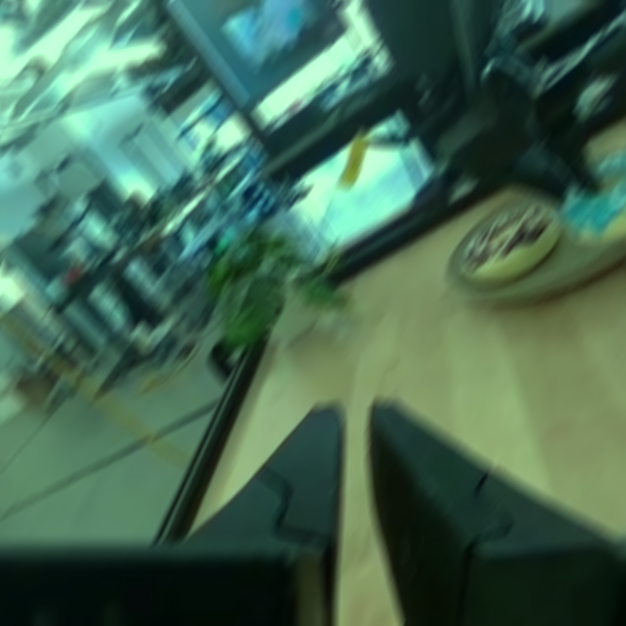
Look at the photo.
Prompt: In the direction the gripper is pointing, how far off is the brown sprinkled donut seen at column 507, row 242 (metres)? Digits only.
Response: 0.360

